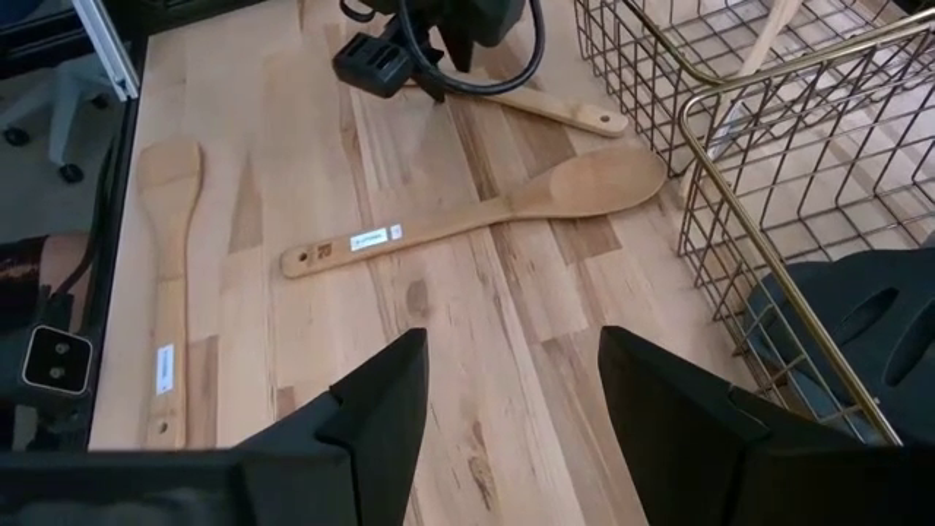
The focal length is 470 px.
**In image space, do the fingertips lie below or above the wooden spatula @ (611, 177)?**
In the photo, the fingertips are below the wooden spatula @ (611, 177).

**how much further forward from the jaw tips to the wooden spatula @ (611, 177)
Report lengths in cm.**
27.5 centimetres.

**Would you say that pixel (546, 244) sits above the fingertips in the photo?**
Yes.

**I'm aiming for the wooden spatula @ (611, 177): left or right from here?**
Going by the photo, right.

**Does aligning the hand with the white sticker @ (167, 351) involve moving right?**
No.

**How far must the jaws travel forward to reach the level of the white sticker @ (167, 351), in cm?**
That'd be 21.0 centimetres.

